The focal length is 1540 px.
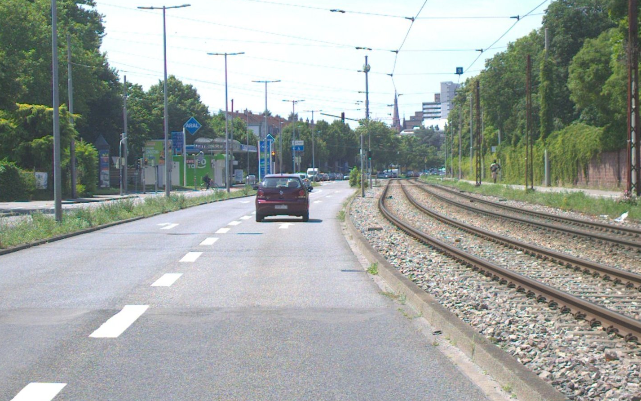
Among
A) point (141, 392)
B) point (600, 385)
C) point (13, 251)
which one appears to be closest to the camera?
point (600, 385)

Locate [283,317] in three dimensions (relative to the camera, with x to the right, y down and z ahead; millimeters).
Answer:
(-394, 1247, 16534)

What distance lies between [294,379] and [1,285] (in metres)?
10.3

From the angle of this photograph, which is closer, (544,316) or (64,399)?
(64,399)

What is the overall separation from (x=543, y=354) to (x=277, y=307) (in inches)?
245

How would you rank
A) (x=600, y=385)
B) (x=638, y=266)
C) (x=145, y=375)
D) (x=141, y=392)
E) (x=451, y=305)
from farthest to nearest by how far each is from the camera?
(x=638, y=266) → (x=451, y=305) → (x=145, y=375) → (x=141, y=392) → (x=600, y=385)

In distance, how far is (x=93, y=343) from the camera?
1376 centimetres

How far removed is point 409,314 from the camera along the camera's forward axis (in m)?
17.1

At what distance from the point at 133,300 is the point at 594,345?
295 inches

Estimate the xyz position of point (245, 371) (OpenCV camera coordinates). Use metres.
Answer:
(-0.58, 1.32, 11.96)

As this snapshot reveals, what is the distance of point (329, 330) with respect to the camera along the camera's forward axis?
602 inches

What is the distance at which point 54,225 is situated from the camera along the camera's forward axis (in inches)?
1362

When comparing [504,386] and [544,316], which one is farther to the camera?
[544,316]

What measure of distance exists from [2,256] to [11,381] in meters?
16.2

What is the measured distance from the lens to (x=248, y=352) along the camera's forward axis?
1327cm

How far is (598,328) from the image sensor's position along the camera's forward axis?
1367 cm

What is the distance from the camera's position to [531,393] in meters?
10.0

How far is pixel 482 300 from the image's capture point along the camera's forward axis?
17097 mm

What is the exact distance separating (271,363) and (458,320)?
2.76 m

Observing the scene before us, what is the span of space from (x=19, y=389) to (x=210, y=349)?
3.02 m

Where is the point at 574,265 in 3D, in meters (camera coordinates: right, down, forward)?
(3.84, 0.98, 23.34)

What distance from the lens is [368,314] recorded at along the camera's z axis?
17.0 meters

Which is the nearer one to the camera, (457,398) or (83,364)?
(457,398)
